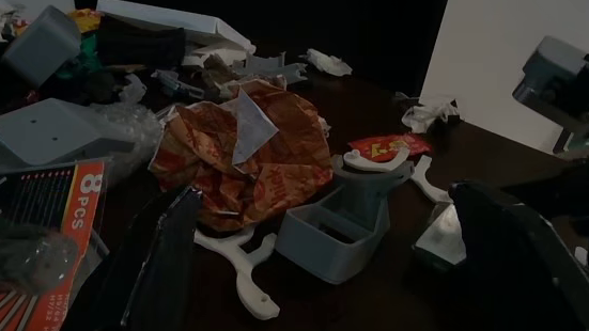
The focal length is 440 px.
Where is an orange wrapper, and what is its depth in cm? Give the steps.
Location: (291, 167)
Edge pixels: (161, 186), (320, 127)
Apparent span = sqrt((320 - 161)^2 + (186 - 127)^2) = 170 px
True span: about 12.8 cm
Depth = focal length * true span / apparent span = 440 * 12.8 / 170 = 33.1 cm
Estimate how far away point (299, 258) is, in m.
0.28
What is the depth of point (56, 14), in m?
0.35
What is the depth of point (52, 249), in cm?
21.4
